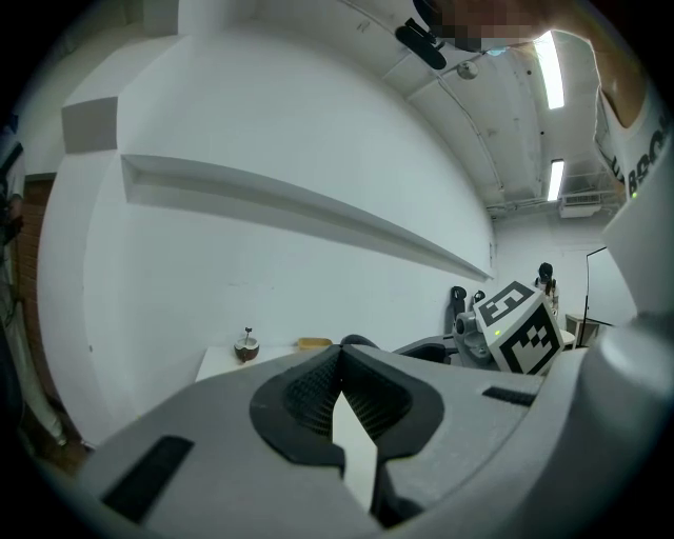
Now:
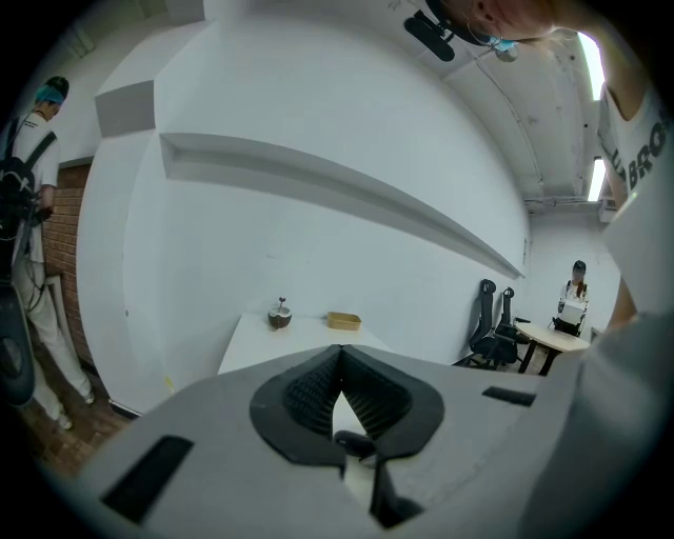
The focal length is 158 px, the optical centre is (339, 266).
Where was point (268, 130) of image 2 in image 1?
[227, 153]
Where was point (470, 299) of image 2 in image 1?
[442, 307]
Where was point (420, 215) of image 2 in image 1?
[385, 232]
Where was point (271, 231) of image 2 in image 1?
[232, 258]
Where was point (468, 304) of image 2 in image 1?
[440, 312]
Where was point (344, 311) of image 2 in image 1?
[316, 336]
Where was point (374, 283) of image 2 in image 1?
[343, 304]
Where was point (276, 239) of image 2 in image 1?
[238, 266]
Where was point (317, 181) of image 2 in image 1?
[279, 205]
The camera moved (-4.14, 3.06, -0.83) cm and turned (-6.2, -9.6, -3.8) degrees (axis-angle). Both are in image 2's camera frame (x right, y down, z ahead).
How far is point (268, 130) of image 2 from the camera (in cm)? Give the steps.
Same point in image 1: (227, 153)
Lens distortion: too large to triangulate
Depth ≈ 50.7 cm
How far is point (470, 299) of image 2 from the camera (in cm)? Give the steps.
Same point in image 1: (442, 307)
Lens distortion: too large to triangulate
Depth ≈ 151.8 cm
